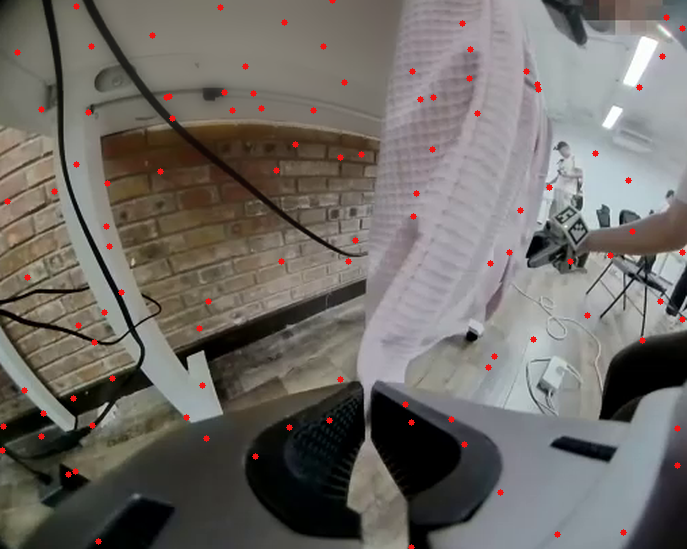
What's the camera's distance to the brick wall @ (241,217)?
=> Around 27.0 inches.
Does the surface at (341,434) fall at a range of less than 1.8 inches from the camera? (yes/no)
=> No.
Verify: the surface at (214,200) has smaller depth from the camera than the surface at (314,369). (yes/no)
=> Yes.
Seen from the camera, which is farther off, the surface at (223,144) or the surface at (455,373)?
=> The surface at (455,373).
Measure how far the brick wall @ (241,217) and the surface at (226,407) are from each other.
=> Around 26.2 inches.
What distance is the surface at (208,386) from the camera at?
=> Around 24.8 inches.
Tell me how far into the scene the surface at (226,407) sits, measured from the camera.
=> Around 22.8 inches.
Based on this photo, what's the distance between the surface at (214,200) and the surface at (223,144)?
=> Around 7.4 inches.
